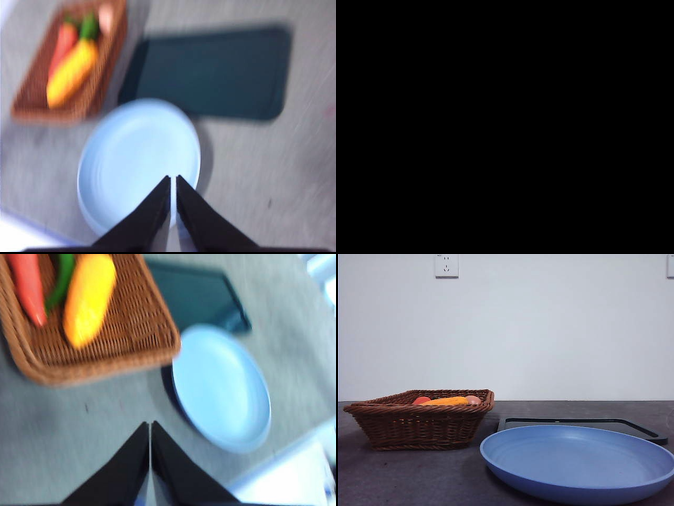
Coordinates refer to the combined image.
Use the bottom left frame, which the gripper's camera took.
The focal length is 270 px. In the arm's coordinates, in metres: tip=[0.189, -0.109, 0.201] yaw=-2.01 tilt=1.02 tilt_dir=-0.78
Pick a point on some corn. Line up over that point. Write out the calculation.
Corn: at (87, 298)
Going straight down, the gripper lands at: (57, 488)
Offset right in the image ≈ -0.016 m, after correcting for the viewing angle (in raw pixels, the point is right of the landing spot)
Offset up in the image ≈ 0.188 m
Image right, in the arm's axes = (cos(yaw), sin(yaw)) = (cos(-2.01), sin(-2.01)) = (-0.425, -0.905)
Image up, in the arm's axes = (-sin(yaw), cos(yaw)) = (0.905, -0.425)
Move = offset right · image right + offset up · image up = -0.016 · (-0.425, -0.905) + 0.188 · (0.905, -0.425) = (0.177, -0.065) m
New position = tip + move = (0.189, -0.109) + (0.177, -0.065) = (0.366, -0.174) m
Length of the move = √(0.177² + (-0.065)²) = 0.189 m
Lined up before moving (within 0.02 m)? 0.189 ≥ 0.02, so no
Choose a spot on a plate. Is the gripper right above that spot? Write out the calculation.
Plate: at (221, 389)
Going straight down, the gripper lands at: (57, 488)
Offset right in the image ≈ 0.236 m
Offset up in the image ≈ 0.165 m
Image right, in the arm's axes = (cos(yaw), sin(yaw)) = (cos(-2.01), sin(-2.01)) = (-0.425, -0.905)
Image up, in the arm's axes = (-sin(yaw), cos(yaw)) = (0.905, -0.425)
Move = offset right · image right + offset up · image up = 0.236 · (-0.425, -0.905) + 0.165 · (0.905, -0.425) = (0.049, -0.284) m
New position = tip + move = (0.189, -0.109) + (0.049, -0.284) = (0.238, -0.393) m
Length of the move = √(0.049² + (-0.284)²) = 0.288 m
Lined up (within 0.02 m)? 0.288 ≥ 0.02, so no
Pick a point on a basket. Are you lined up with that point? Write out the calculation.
Basket: at (152, 325)
Going straight down, the gripper lands at: (57, 488)
Offset right in the image ≈ 0.076 m
Offset up in the image ≈ 0.198 m
Image right, in the arm's axes = (cos(yaw), sin(yaw)) = (cos(-2.01), sin(-2.01)) = (-0.425, -0.905)
Image up, in the arm's axes = (-sin(yaw), cos(yaw)) = (0.905, -0.425)
Move = offset right · image right + offset up · image up = 0.076 · (-0.425, -0.905) + 0.198 · (0.905, -0.425) = (0.147, -0.153) m
New position = tip + move = (0.189, -0.109) + (0.147, -0.153) = (0.336, -0.262) m
Length of the move = √(0.147² + (-0.153)²) = 0.212 m
Lined up (within 0.02 m)? 0.212 ≥ 0.02, so no
